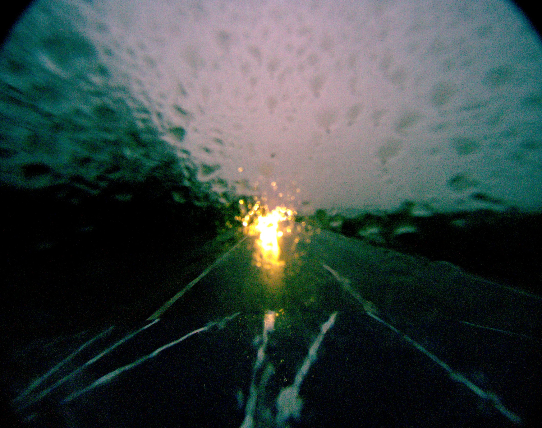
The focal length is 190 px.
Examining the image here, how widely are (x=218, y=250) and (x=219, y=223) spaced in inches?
789

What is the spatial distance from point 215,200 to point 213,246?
2334 centimetres

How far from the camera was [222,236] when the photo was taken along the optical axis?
17.2 meters

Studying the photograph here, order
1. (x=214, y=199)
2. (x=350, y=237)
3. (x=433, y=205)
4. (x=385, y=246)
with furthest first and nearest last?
(x=214, y=199) → (x=350, y=237) → (x=385, y=246) → (x=433, y=205)

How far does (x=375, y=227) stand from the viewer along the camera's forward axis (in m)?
27.4

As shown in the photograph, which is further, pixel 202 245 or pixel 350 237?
pixel 350 237

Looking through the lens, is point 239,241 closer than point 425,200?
No

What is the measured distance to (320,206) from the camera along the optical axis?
282cm

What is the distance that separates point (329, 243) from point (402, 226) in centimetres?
2328

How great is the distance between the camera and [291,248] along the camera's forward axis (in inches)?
362

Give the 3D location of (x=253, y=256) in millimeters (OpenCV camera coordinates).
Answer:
(-776, 1647, 7770)

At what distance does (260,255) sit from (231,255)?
129 centimetres

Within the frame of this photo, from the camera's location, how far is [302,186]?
2564 millimetres

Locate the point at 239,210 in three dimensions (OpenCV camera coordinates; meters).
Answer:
(-7.41, -1.39, 43.58)

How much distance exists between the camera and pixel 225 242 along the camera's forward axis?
12701 millimetres

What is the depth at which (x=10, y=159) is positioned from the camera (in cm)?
710

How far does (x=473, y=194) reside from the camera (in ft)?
6.03

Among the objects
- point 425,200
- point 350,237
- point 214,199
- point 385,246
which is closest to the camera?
point 425,200

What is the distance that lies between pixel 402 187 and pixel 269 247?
7.96 metres

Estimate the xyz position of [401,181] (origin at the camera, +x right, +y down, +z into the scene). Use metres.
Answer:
(1.52, -0.40, 2.23)

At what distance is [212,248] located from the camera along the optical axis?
36.3 feet

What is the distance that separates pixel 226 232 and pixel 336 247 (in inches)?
573

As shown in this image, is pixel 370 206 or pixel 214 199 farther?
pixel 214 199
